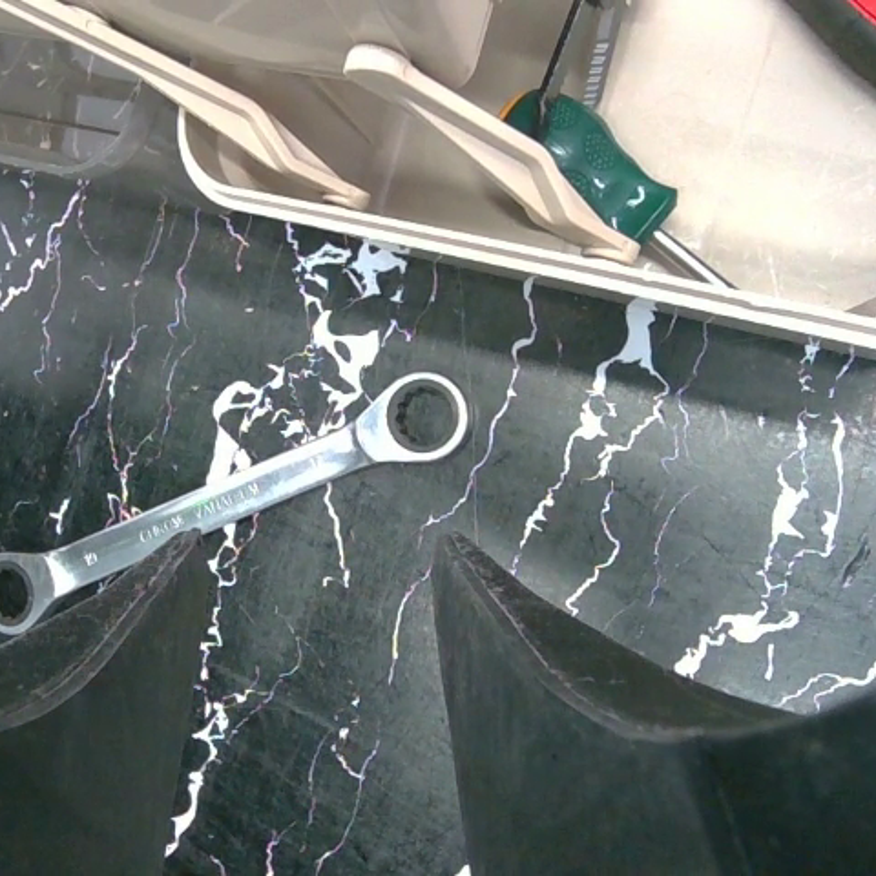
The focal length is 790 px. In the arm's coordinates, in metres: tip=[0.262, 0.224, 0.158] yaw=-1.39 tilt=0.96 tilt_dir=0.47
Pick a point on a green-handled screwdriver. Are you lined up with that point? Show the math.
Green-handled screwdriver: at (634, 201)
Spot straight below the gripper: (468, 511)
Error right in the picture ≈ 0.058 m
Error up in the picture ≈ 0.093 m
Picture right, in the arm's axes = (cos(yaw), sin(yaw)) = (cos(-1.39), sin(-1.39)) = (0.180, -0.984)
Picture up, in the arm's axes = (-sin(yaw), cos(yaw)) = (0.984, 0.180)
Move = error right × picture right + error up × picture up = 0.058 × (0.180, -0.984) + 0.093 × (0.984, 0.180) = (0.102, -0.040) m
Goal = tip + move = (0.262, 0.224) + (0.102, -0.040) = (0.364, 0.184) m
Distance to move = √(0.102² + (-0.040)²) = 0.110 m
Lined up (within 0.02 m)? 0.110 ≥ 0.02, so no
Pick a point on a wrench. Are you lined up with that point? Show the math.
Wrench: at (26, 579)
Spot straight below the gripper: (468, 511)
Error right in the picture ≈ -0.195 m
Error up in the picture ≈ -0.032 m
Picture right, in the arm's axes = (cos(yaw), sin(yaw)) = (cos(-1.39), sin(-1.39)) = (0.180, -0.984)
Picture up, in the arm's axes = (-sin(yaw), cos(yaw)) = (0.984, 0.180)
Move = error right × picture right + error up × picture up = -0.195 × (0.180, -0.984) + (-0.032) × (0.984, 0.180) = (-0.067, 0.186) m
Goal = tip + move = (0.262, 0.224) + (-0.067, 0.186) = (0.195, 0.410) m
Distance to move = √((-0.067)² + 0.186²) = 0.198 m
Lined up (within 0.02 m)? 0.198 ≥ 0.02, so no
